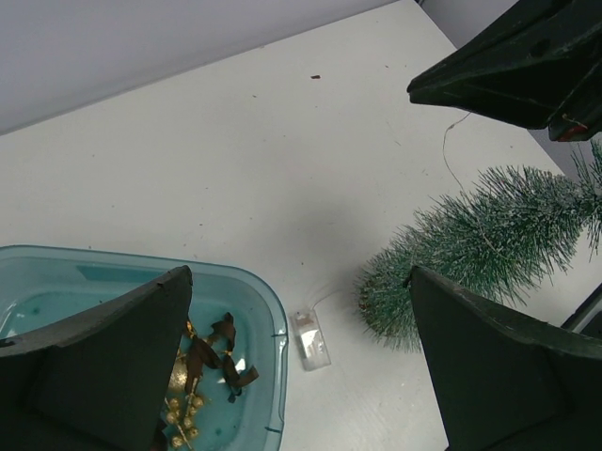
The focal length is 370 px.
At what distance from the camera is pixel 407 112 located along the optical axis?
2.303 feet

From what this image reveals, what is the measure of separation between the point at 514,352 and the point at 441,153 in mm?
668

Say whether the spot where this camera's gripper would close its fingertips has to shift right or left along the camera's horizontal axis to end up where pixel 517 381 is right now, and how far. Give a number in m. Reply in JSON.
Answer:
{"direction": "right", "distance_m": 0.045}

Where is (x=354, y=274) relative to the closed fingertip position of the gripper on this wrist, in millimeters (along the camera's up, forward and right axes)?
(-49, 413, 79)

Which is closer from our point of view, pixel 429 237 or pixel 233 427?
pixel 429 237

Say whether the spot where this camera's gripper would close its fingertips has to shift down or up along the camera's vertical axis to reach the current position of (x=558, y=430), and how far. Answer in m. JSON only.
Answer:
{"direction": "down", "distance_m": 0.019}

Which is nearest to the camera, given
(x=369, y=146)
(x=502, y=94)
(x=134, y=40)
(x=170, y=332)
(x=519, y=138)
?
(x=170, y=332)

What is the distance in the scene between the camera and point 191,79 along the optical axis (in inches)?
24.35

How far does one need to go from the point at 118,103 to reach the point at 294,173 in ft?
0.971

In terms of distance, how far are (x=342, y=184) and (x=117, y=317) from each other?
1.782 feet

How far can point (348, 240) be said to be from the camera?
581 millimetres

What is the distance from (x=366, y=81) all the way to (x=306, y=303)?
44.6 cm

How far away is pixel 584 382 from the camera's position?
0.056 m

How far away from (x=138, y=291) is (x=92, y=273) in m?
0.384

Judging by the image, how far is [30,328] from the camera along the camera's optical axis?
0.442m

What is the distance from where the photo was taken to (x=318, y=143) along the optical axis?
2.071 feet

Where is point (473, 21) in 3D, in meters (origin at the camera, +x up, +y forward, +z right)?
(0.456, 0.791, 0.369)

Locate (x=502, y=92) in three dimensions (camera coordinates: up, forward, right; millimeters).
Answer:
(78, 205, 112)

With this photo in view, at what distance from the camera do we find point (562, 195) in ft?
0.846

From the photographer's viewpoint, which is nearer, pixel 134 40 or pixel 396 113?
pixel 134 40

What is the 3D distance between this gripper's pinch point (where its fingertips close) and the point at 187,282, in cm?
4.4

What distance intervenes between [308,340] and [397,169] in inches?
13.23

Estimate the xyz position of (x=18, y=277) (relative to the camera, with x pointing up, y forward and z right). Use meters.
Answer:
(-0.054, 0.423, -0.330)

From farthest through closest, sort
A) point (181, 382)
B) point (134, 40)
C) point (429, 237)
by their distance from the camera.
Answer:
point (134, 40), point (181, 382), point (429, 237)

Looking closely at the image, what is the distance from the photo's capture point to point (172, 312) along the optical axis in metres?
0.128

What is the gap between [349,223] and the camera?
0.591 meters

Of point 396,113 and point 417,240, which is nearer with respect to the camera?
point 417,240
